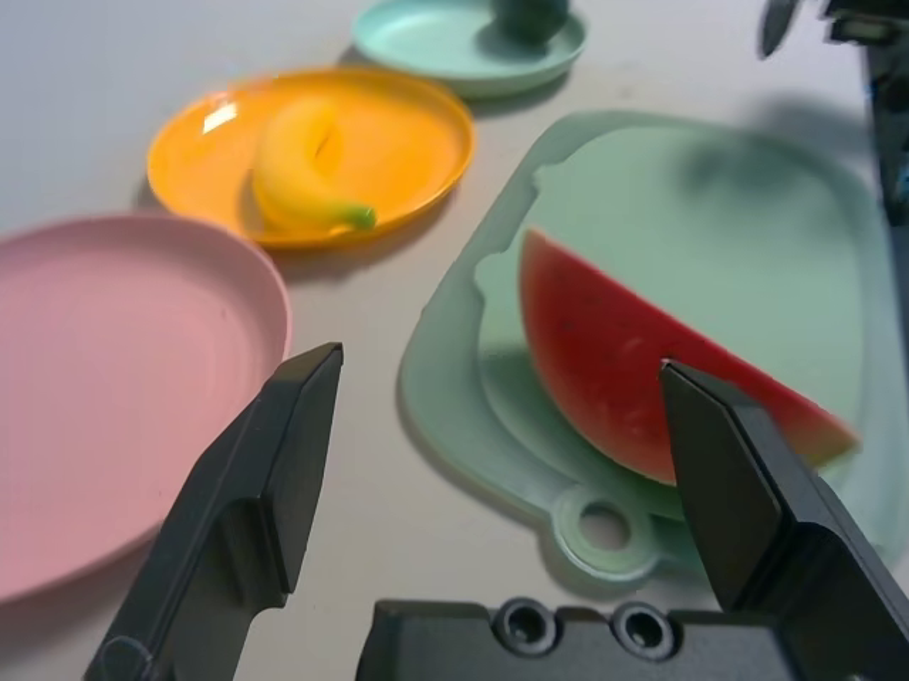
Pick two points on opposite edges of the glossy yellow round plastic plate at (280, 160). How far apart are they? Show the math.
Physical size ≈ 20.0 cm
Edge pixels: (148, 171), (474, 146)
Size in the image = √((474 - 148)² + (171 - 146)²) = 327 px
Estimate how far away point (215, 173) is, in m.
0.354
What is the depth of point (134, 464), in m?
0.230
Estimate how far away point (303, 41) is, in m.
0.498
